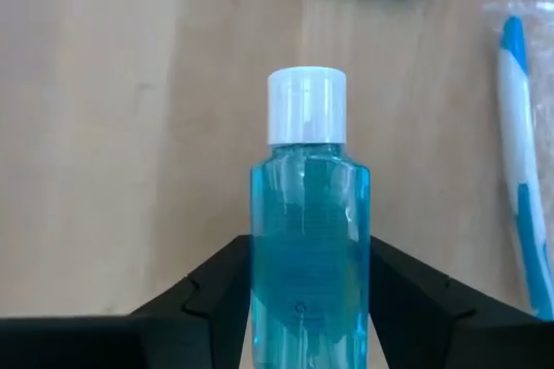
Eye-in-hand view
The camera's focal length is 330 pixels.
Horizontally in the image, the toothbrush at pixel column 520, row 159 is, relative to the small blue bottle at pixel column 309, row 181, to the right.
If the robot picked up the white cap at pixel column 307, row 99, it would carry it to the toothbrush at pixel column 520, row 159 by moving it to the right in the frame.
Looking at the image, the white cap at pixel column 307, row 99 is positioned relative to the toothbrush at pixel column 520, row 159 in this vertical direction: up.
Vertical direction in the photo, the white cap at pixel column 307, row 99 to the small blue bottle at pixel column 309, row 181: down.
